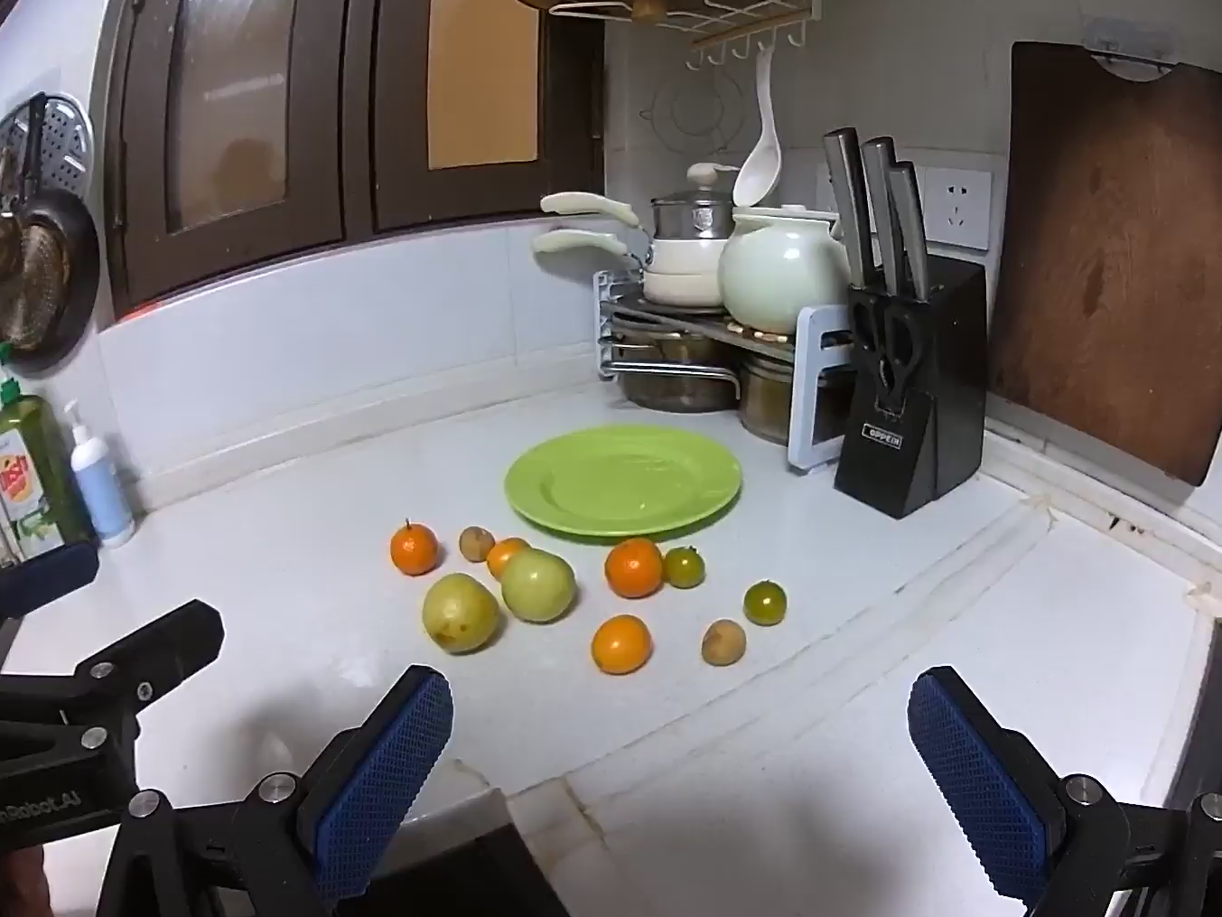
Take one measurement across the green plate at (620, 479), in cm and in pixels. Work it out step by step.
Actual size ≈ 21.6 cm
Opposite edges: (505, 486), (740, 476)
Apparent size = sqrt((740 - 505)^2 + (486 - 476)^2) = 235 px
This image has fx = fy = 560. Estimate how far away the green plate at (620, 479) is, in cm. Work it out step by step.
Distance from the camera = focal length * actual size / apparent size = 560 * 21.6 / 235 = 51.5 cm
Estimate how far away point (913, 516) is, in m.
0.483
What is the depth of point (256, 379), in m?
0.539
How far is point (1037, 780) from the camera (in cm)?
6.5
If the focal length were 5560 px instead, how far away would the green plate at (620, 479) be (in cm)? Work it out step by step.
Distance from the camera = focal length * actual size / apparent size = 5560 * 21.6 / 235 = 511.0 cm
